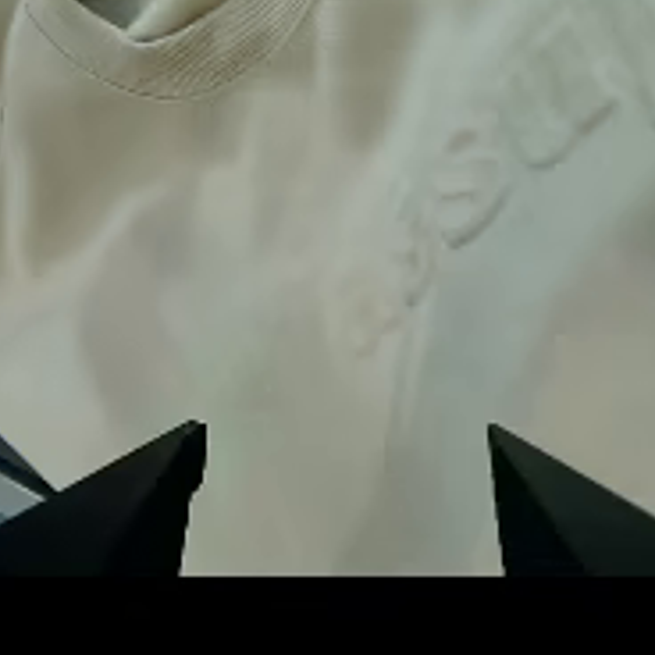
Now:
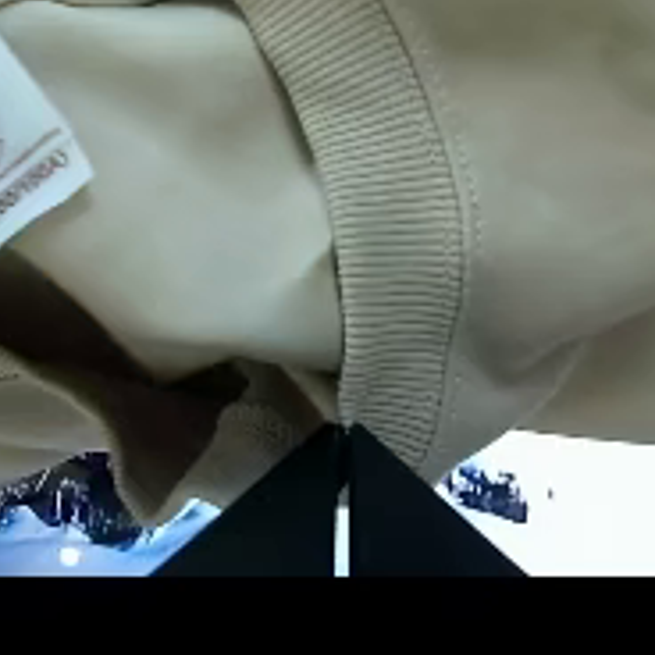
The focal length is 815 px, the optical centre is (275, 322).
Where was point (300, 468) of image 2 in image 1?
on the gripper
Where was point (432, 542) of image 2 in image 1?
on the gripper
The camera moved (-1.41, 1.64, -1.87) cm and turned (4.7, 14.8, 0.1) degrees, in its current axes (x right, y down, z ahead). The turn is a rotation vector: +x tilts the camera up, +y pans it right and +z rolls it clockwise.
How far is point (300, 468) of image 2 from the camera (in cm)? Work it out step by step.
In image 1: it moves with the camera, so can't triangulate
Depth ≈ 13.9 cm
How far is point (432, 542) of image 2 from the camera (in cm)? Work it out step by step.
In image 1: it moves with the camera, so can't triangulate
Depth ≈ 11.2 cm
